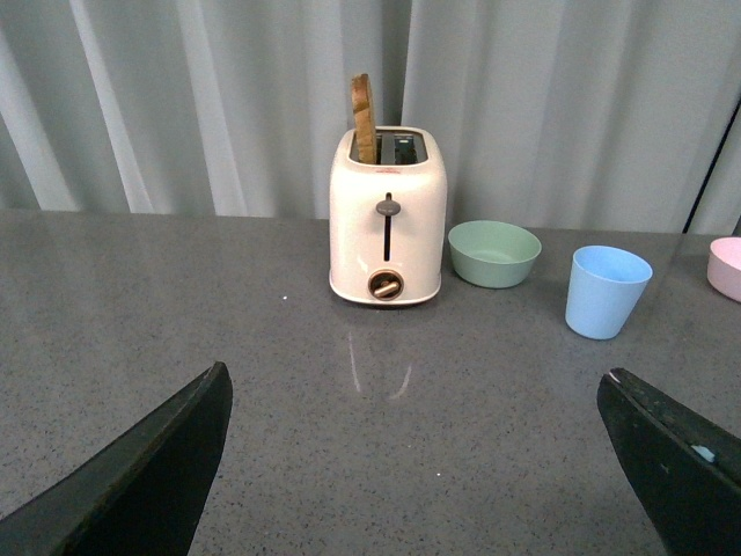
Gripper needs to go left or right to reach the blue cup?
right
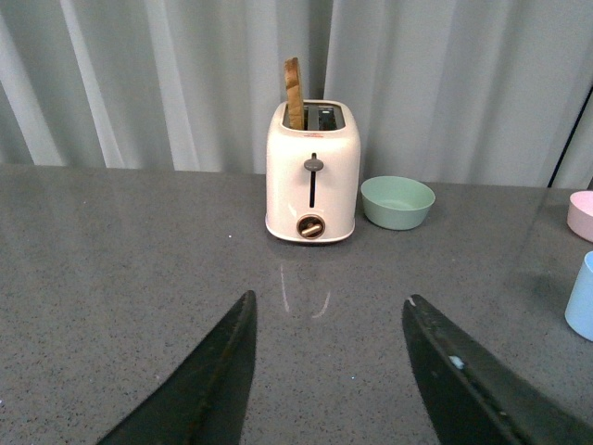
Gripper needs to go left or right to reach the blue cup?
right
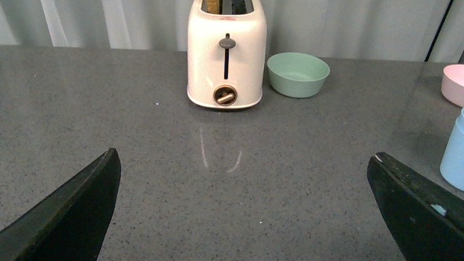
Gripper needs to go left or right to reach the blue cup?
right
